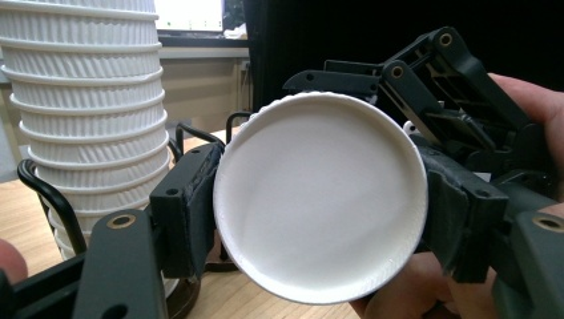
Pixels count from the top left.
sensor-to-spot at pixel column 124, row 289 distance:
5.2 centimeters
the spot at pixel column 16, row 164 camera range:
123.3 centimeters
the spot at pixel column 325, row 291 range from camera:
8.5 centimeters
